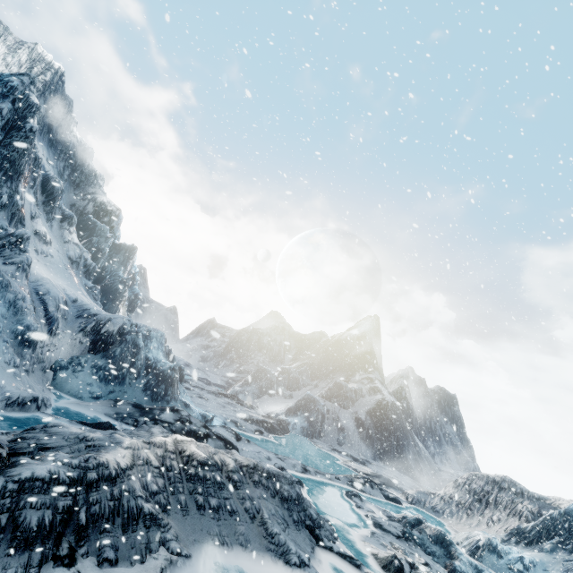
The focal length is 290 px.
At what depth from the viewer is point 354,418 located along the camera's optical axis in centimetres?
4912

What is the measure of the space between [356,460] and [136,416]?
30.4m

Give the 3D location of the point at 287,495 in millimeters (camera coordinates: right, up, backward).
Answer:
(54, -8329, -11414)

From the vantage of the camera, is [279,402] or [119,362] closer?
[119,362]

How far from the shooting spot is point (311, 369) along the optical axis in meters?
69.4

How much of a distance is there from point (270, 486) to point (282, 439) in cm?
2272

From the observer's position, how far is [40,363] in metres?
15.5

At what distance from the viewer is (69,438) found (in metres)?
8.66

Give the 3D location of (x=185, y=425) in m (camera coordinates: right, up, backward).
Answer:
(-5.98, -8.26, -17.00)

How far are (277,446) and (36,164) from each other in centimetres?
3403

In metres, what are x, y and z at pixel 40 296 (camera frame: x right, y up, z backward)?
(-15.61, -0.65, -18.20)

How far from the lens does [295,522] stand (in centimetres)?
1057

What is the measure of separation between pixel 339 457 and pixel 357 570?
91.8 feet

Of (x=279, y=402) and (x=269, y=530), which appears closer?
(x=269, y=530)

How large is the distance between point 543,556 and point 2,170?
44198 millimetres

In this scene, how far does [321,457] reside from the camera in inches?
1261

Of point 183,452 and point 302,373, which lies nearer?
point 183,452

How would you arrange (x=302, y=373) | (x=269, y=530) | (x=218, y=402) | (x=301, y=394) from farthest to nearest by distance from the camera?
1. (x=302, y=373)
2. (x=301, y=394)
3. (x=218, y=402)
4. (x=269, y=530)

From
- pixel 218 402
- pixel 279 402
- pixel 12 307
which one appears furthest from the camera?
pixel 279 402

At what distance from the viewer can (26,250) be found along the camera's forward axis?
18.0 metres

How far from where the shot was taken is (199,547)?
772 centimetres

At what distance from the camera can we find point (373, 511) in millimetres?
17906

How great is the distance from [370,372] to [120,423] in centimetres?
5861
